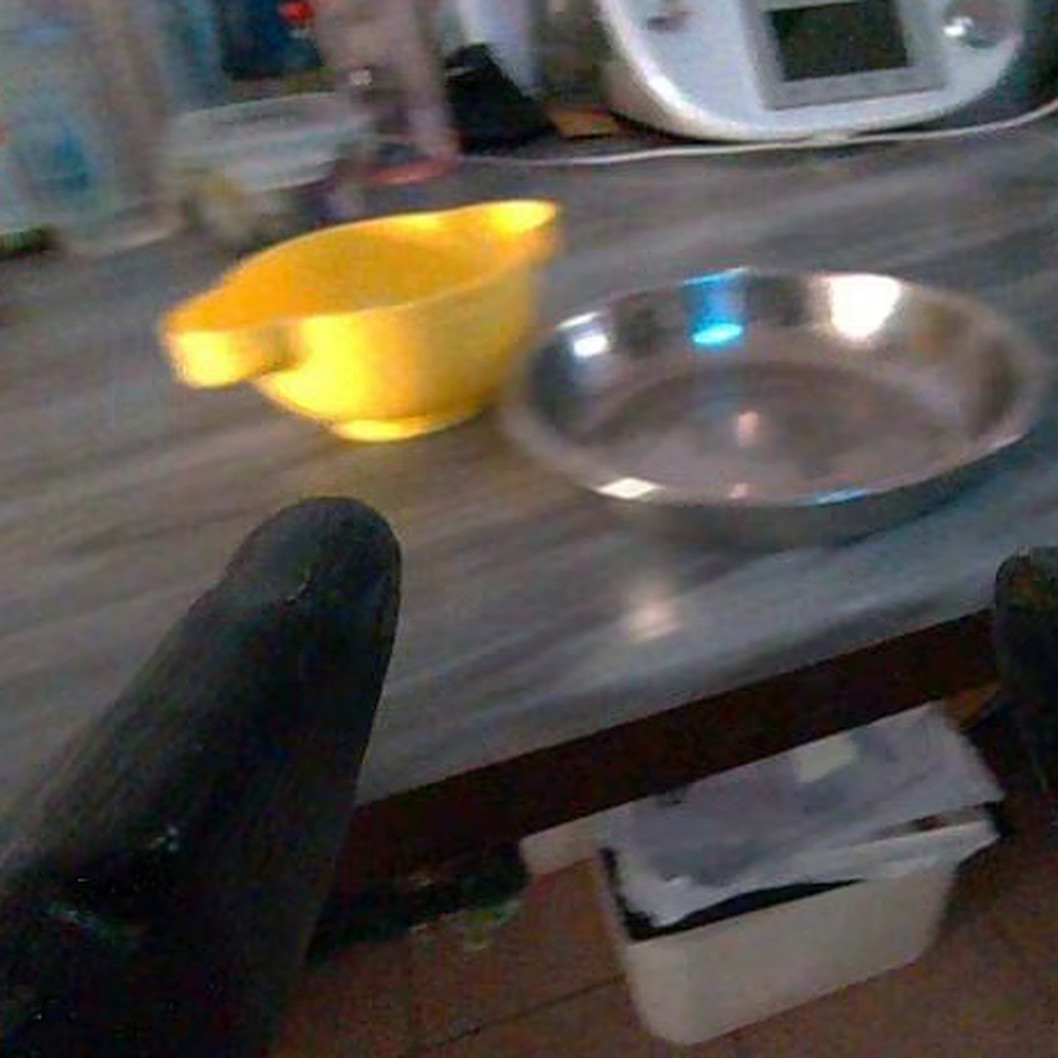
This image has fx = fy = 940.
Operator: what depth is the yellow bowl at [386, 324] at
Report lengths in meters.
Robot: about 0.278 m
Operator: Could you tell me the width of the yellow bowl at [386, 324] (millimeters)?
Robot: about 113 mm
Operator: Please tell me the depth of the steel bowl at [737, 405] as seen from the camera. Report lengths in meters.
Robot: about 0.318 m
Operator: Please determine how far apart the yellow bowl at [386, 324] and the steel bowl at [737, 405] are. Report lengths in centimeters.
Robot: about 11.8 cm
